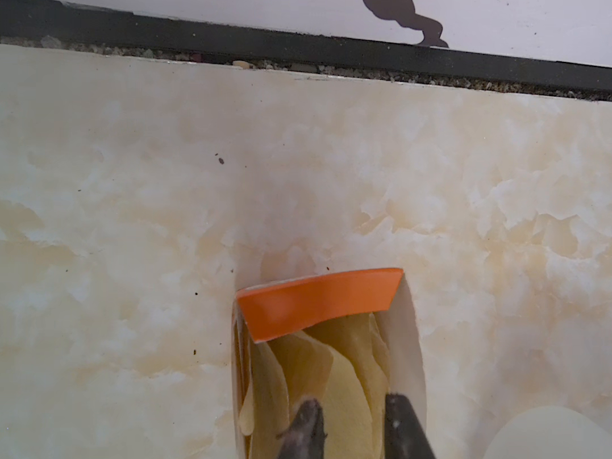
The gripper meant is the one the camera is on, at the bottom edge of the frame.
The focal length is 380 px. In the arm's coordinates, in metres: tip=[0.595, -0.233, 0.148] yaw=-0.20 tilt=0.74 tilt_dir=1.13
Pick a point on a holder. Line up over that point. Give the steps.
Holder: at (317, 301)
Where the gripper would land: (300, 361)
Error right in the picture: about -0.005 m (measured parallel to the ground, though from here the point appears right of the landing spot)
Error up in the picture: about 0.029 m
Picture right, in the arm's axes = (cos(yaw), sin(yaw)) = (cos(-0.20), sin(-0.20)) = (0.980, -0.199)
Picture up, in the arm's axes = (-sin(yaw), cos(yaw)) = (0.199, 0.980)
Move = error right * picture right + error up * picture up = -0.005 * (0.980, -0.199) + 0.029 * (0.199, 0.980) = (0.001, 0.029) m
Target = tip + move = (0.595, -0.233) + (0.001, 0.029) = (0.596, -0.204) m
Length of the move = sqrt(0.001^2 + 0.029^2) = 0.029 m
Lined up already (within 0.02 m)? 0.029 >= 0.02, so no
